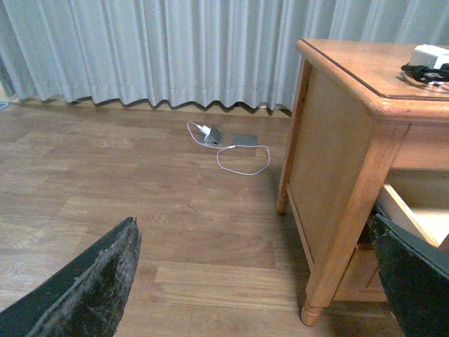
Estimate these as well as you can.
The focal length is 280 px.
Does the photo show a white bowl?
No
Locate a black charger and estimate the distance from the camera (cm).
(418, 70), 32 centimetres
